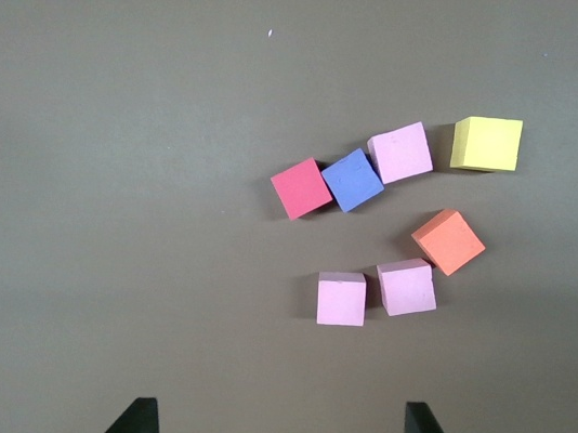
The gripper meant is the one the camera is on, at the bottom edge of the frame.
Operator: I need to center on the purple block @ x=405, y=280. Shift left or right? Use a full sentence.
Robot: Aligning the TCP with the purple block @ x=405, y=280 requires a shift to the right.
Operator: For alignment with the pink block @ x=342, y=289, what lateral step should the arm take? A rough figure will do. Use a full sentence.
Robot: Seen from the wrist camera, the pink block @ x=342, y=289 is offset from the fingertips by 54mm to the right.
Operator: Before grasping the orange block @ x=446, y=238, does the gripper need to go left?
Robot: No
Operator: Is the red block @ x=301, y=188 inside 580mm of the manipulator's finger tips?
Robot: Yes
Operator: What advance is still needed to bring the fingertips level with the pink block @ x=342, y=289? A rough figure will do. Use a full sentence.
Robot: Counting only the direction the gripper points, the pink block @ x=342, y=289 is ahead of the jaw tips by 392mm.
Operator: If we only count the gripper's forward direction, how far is the orange block @ x=446, y=238 from the fingertips? A rough figure will do. Use a full sentence.
Robot: In the pointing direction, the distance still to close between the jaws and the orange block @ x=446, y=238 is 379mm.
Operator: How much more forward travel do the fingers need to be level with the purple block @ x=405, y=280? A rough figure will do. Use a full sentence.
Robot: Ignoring sideways offset, the purple block @ x=405, y=280 is ahead of the fingertips along the tool axis by 386mm.
